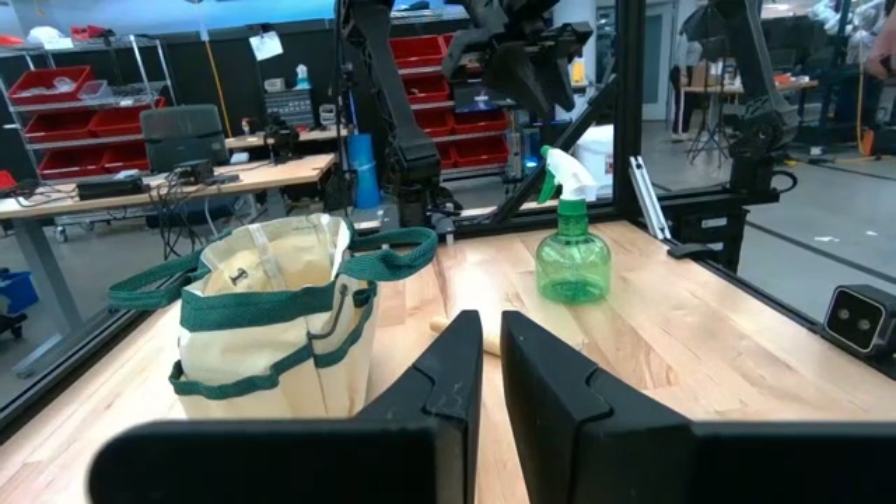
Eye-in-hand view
If you ran np.flipud on the photo, which side would the bag seen at [277, 298] appear on, right or left? left
If the photo were mistakenly rotated 180 degrees and then flipped left-to-right, which side of centre would the bag seen at [277, 298] be on, left or right? left
